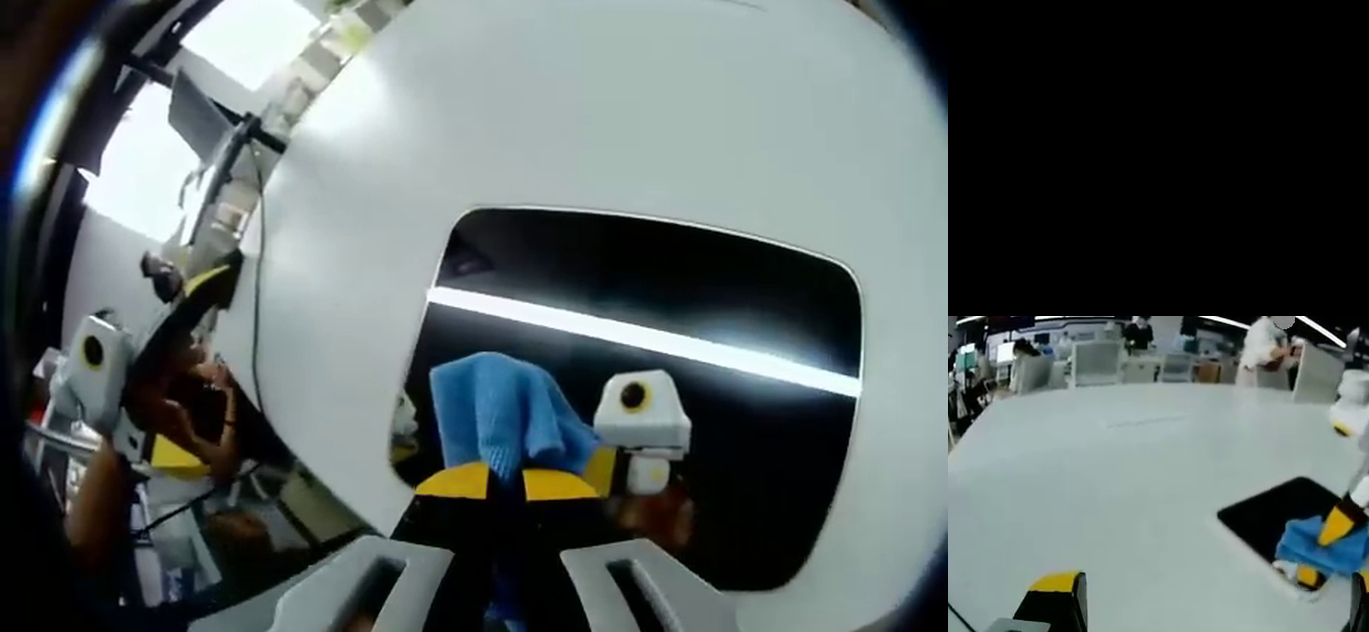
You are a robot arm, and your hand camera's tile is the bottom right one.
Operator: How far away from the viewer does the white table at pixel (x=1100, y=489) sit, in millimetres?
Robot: approximately 341 millimetres
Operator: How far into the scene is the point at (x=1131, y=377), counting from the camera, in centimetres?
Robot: approximately 278.7 centimetres
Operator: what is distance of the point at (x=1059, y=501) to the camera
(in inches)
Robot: approximately 12.3 inches
